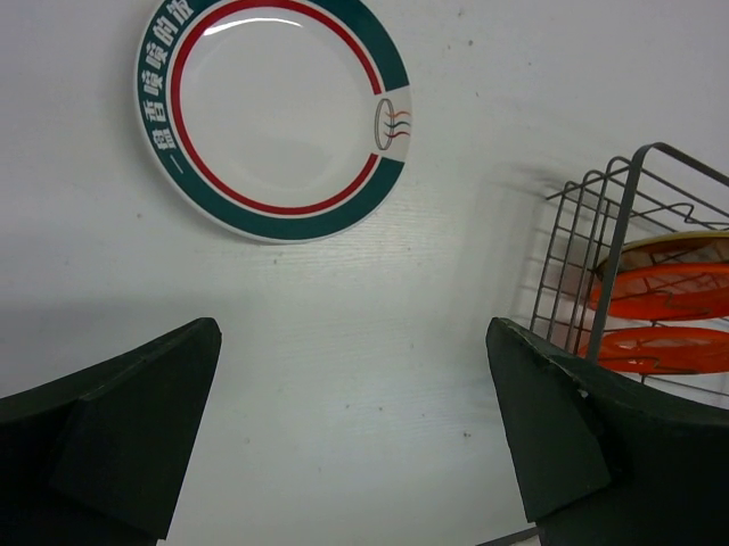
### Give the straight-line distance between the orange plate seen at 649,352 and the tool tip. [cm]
36.3 centimeters

